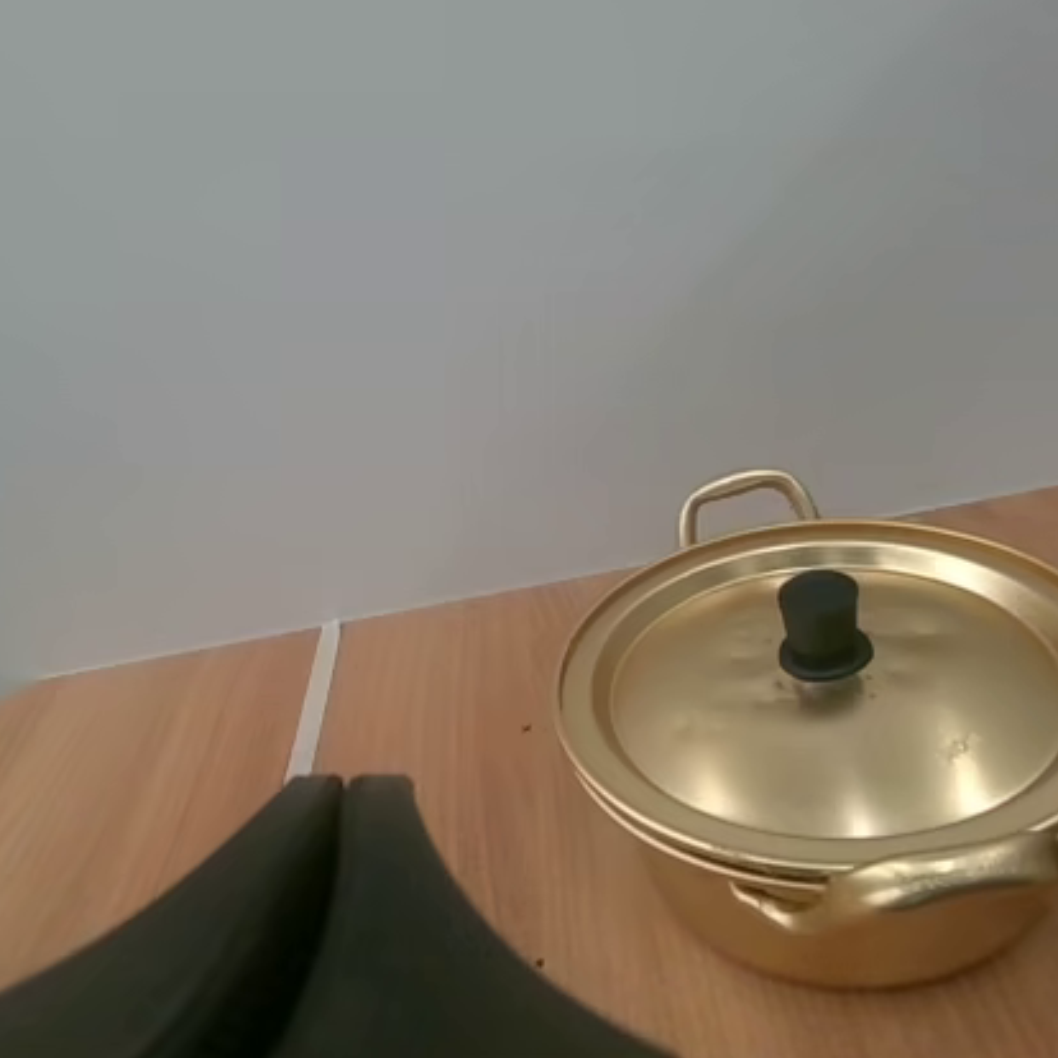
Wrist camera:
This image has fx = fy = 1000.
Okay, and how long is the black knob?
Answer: 3.3 centimetres
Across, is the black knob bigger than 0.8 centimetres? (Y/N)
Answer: Y
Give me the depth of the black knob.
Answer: 29.6 centimetres
